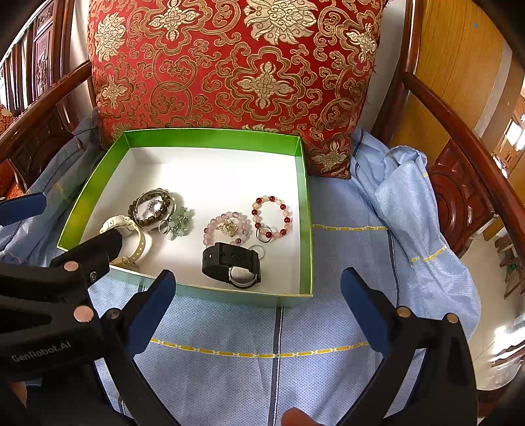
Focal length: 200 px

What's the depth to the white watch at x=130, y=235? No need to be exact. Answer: 233 mm
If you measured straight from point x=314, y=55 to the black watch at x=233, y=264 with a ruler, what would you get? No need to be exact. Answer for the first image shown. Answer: 228 mm
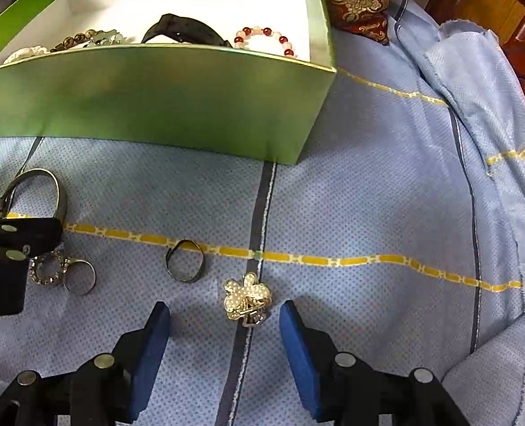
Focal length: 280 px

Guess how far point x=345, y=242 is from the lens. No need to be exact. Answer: 143 mm
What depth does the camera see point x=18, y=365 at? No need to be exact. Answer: 85 mm
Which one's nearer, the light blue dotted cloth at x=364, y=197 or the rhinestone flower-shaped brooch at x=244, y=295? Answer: the rhinestone flower-shaped brooch
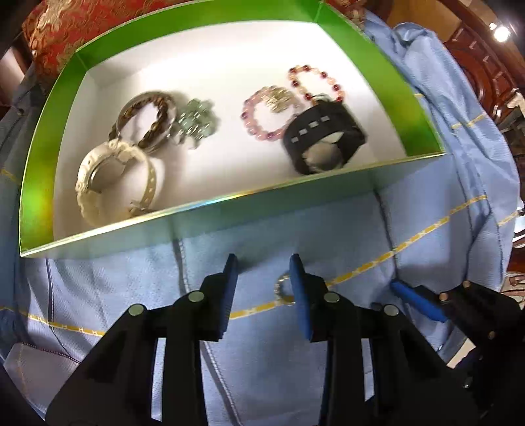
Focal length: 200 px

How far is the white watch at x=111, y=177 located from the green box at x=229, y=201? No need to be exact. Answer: 119 mm
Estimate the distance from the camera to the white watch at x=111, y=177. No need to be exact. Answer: 123 mm
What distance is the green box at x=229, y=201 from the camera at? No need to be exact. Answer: 70 mm
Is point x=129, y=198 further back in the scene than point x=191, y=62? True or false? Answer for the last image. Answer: false
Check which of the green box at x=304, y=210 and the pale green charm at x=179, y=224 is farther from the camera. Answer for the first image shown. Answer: the pale green charm
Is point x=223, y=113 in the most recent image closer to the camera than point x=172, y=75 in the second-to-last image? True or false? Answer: false
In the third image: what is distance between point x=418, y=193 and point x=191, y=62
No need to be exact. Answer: 275 mm
